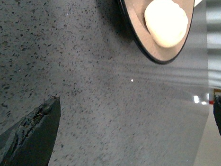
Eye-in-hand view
Question: pointing at the white bun @ <166, 22>: required horizontal and vertical move
Use centimeters.
Answer: 4.2cm to the right and 0.5cm up in the end effector's frame.

Question: How far is it, along the gripper's heading, from the fingertips to the white bun @ <166, 22>? Use centimeters.
Answer: 11.6cm more.

